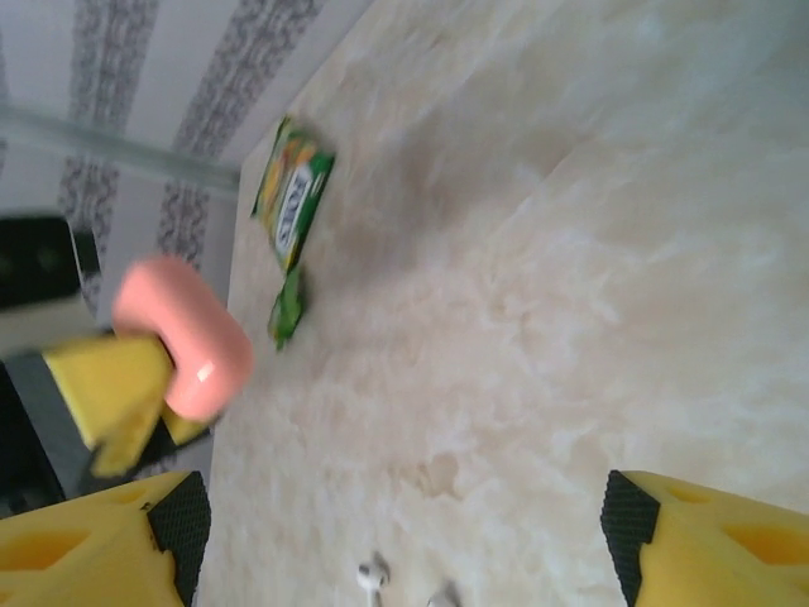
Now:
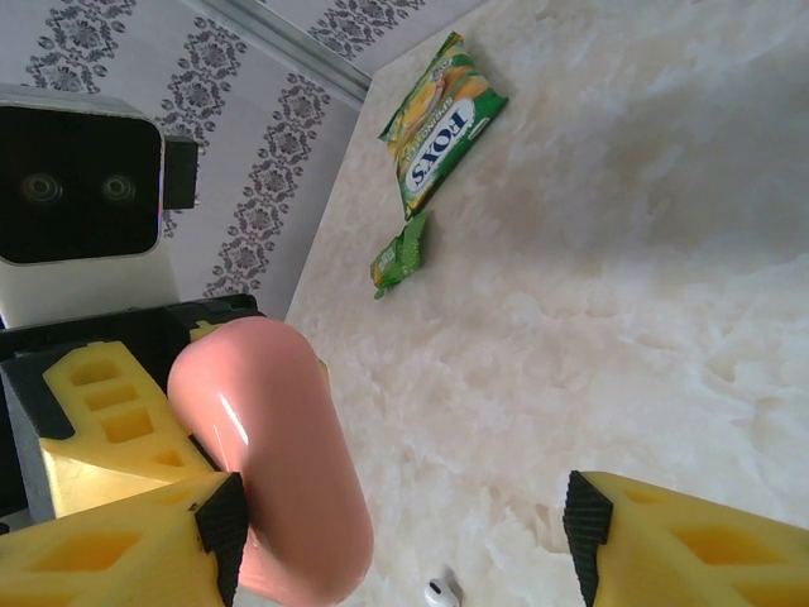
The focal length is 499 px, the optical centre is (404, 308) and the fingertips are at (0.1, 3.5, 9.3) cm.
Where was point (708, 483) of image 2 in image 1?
[510, 393]
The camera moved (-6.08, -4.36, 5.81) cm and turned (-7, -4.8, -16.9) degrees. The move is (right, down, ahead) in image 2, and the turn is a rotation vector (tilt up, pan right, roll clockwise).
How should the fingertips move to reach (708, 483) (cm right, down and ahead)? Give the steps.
Same point in image 1: (510, 393)
Lens distortion: small
With the camera's turn undone = (510, 393) rotated by (7, 4.8, 16.9) degrees = (531, 366)
Shift in x = 531 - 708 = -177 px
Pixels from centre = 531 - 404 = 127 px
Depth = (focal length · move right - pixels from centre · move ahead) / shift = (499 · (-6.08) - 127 · 5.81) / (-177) = (-3033.92 - 737.87) / (-177) = -3771.79 / (-177) = 21.3 cm
Right of the camera ≈ 13.1 cm
Down from the camera ≈ 7.6 cm
From the fingertips = (right, down, depth) - fingertips = (13.1, 7.6, 21.3) - (0.1, 3.5, 9.3) = (13.0, 4.1, 12.0) cm
Between the fingers? no
